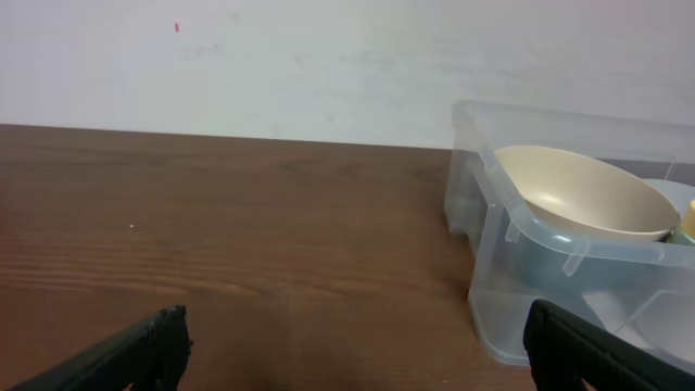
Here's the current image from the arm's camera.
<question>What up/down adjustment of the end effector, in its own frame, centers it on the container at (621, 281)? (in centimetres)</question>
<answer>down: 7.0</answer>
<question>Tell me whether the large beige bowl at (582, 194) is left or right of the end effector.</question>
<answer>right</answer>
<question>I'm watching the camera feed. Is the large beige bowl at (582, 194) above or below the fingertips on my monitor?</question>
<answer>above</answer>
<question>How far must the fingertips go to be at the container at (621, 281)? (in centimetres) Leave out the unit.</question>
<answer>20.8</answer>
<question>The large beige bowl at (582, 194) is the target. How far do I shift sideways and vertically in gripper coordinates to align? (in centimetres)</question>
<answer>right: 26.3; down: 10.2</answer>
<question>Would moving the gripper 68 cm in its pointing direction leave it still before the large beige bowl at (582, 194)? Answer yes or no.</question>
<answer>no</answer>
